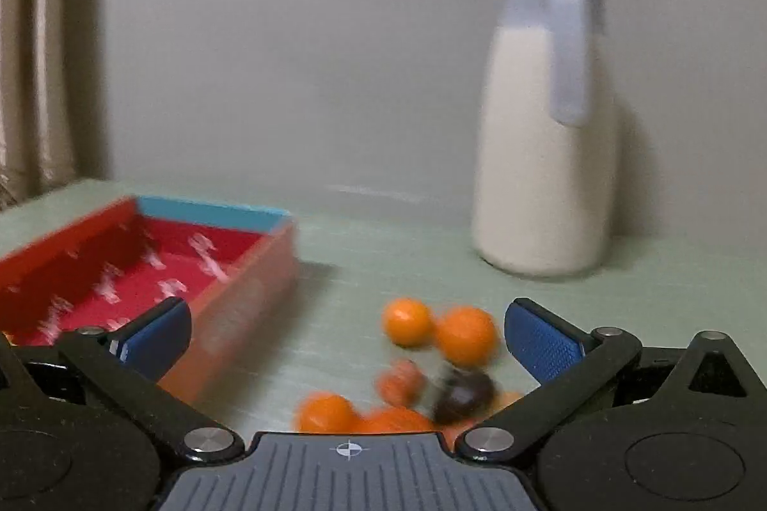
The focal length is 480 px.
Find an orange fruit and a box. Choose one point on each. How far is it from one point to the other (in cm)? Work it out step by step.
Orange fruit: at (405, 318), depth: about 29.9 cm
Box: at (131, 254), depth: about 41.2 cm
Difference in the image plane: about 23.8 cm
Depth difference = 41.2 - 29.9 = 11.3 cm
Total distance = sqrt(difference in the image plane^2 + depth difference^2) = sqrt(23.8^2 + 11.3^2) = 26.3 cm
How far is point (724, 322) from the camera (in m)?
0.29
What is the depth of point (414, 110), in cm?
55.3
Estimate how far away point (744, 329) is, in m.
0.27
